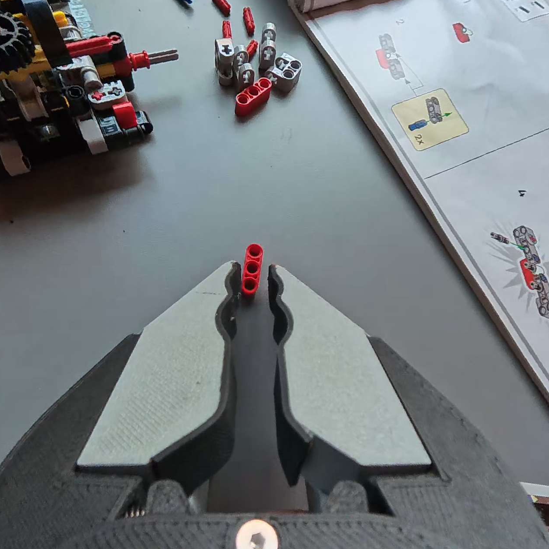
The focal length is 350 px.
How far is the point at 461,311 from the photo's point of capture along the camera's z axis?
0.173 metres

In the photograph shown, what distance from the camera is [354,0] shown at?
0.231 m

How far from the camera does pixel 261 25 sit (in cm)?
21.7

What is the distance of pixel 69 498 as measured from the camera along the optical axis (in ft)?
0.176

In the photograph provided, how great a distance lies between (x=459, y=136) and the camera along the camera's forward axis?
0.207 m

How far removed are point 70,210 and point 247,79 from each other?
10.9 cm

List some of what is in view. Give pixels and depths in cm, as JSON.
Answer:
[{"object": "red three-hole beam", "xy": [253, 262], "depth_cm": 15.4}, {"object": "open booklet", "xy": [516, 155], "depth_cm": 21.0}, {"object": "half-built model", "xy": [18, 74], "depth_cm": 12.5}]

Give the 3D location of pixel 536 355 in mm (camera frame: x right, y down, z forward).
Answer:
(120, 40, 167)

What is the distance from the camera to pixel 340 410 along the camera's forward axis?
0.073 meters

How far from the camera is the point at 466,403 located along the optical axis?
0.156m

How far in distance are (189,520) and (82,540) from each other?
0.049 ft

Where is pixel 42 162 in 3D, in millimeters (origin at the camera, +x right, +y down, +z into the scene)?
(-108, -50, 160)

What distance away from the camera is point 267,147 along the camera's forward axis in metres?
0.187
